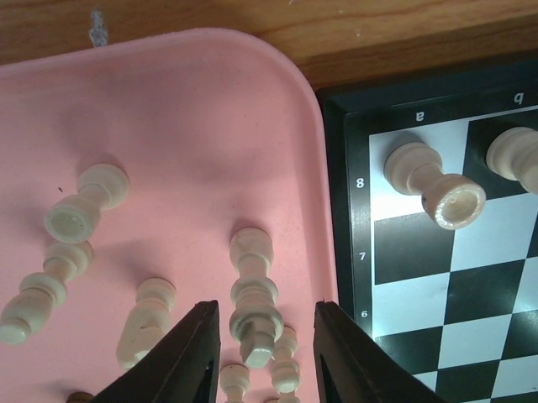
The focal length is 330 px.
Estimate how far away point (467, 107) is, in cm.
10.3
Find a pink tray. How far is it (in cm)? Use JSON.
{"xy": [208, 117], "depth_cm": 11.3}
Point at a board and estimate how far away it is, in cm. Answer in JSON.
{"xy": [445, 298], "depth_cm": 14.1}
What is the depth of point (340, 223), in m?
0.12
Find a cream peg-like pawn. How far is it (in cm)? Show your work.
Pixel: (25, 315)
Opposite edges: (25, 277), (61, 304)
Apparent size = sqrt((61 - 25)**2 + (304 - 277)**2) = 45 px
Actual size ~ 1.4 cm
Depth = focal length * actual size / apparent size = 330 * 1.4 / 45 = 10.3 cm
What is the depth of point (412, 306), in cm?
14.2
